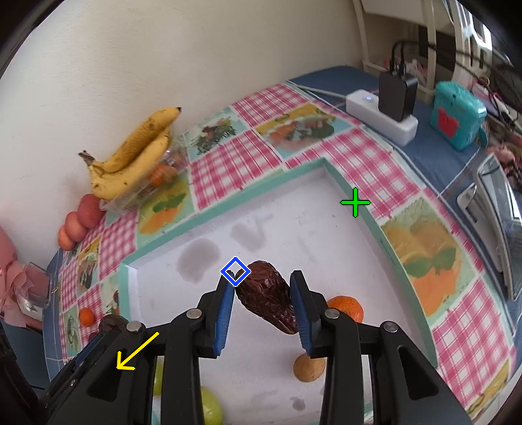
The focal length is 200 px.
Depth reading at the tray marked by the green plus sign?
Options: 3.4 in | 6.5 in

6.5 in

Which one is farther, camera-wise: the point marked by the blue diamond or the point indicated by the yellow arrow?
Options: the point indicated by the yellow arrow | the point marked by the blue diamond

the point marked by the blue diamond

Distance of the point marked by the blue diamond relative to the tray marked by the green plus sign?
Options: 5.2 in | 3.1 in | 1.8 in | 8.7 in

5.2 in

